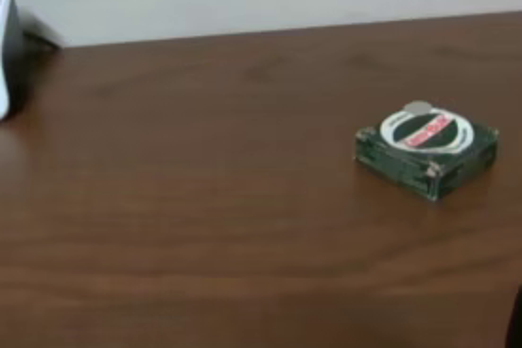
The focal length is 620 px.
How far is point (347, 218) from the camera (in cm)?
36.5
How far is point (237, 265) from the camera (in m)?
0.342
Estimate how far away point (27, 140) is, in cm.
48.6
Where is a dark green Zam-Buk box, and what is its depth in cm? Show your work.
Location: (426, 150)
Opposite edges: (372, 126), (480, 172)
Apparent span = sqrt((480 - 372)**2 + (172 - 126)**2) = 117 px
Actual span ~ 7.0 cm
Depth = focal length * actual span / apparent span = 620 * 7.0 / 117 = 37.1 cm
